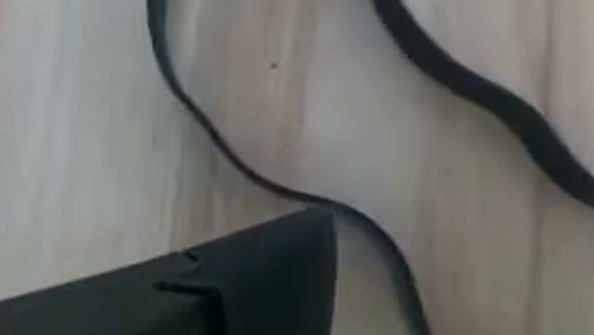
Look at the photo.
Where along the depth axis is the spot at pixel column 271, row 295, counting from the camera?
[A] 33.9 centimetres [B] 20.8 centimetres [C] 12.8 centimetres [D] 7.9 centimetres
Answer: [D] 7.9 centimetres
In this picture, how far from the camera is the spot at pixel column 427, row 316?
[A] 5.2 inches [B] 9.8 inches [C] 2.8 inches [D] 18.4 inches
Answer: [A] 5.2 inches
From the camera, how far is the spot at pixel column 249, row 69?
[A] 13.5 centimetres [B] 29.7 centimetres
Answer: [A] 13.5 centimetres
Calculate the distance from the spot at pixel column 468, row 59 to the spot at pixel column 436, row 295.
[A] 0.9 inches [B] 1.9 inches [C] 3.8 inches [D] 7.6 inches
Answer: [B] 1.9 inches
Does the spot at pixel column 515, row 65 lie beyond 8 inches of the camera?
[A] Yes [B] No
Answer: [B] No
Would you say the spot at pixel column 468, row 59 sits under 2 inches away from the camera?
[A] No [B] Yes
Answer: [A] No
